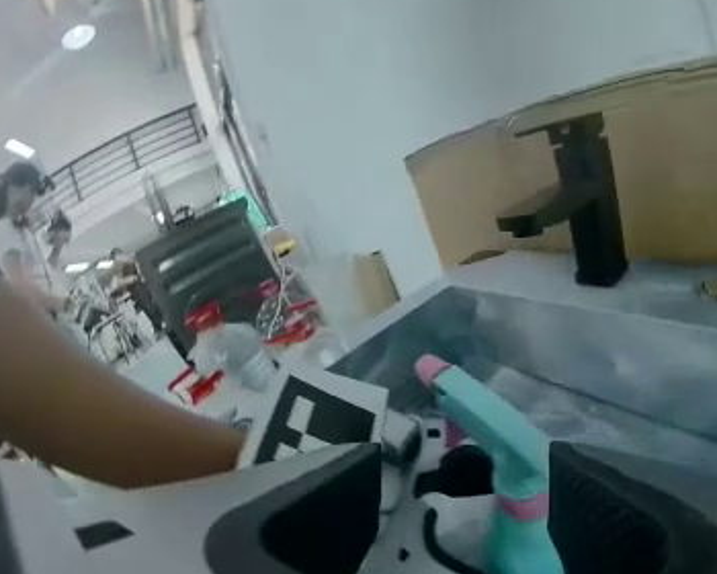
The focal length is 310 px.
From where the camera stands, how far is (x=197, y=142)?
5.600 m

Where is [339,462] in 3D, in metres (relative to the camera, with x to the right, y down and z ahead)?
(-0.007, 0.046, 0.079)

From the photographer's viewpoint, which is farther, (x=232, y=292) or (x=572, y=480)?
(x=232, y=292)

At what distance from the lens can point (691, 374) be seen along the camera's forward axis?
0.516 feet

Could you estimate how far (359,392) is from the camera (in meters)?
0.178

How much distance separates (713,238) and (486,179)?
1.158 ft

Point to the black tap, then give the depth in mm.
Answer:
(582, 203), 210 mm

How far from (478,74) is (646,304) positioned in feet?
1.383

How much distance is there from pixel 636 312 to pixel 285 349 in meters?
0.926

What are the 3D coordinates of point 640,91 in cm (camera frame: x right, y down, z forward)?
(27.2, -21.5, 20.0)

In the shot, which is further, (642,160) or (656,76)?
(642,160)

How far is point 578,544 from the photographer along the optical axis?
54mm

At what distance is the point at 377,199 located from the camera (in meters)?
0.914

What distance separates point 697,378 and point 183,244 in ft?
5.073

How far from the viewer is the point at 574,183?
0.733 feet

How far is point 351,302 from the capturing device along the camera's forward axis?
1260 millimetres

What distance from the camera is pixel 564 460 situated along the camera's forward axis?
0.063m
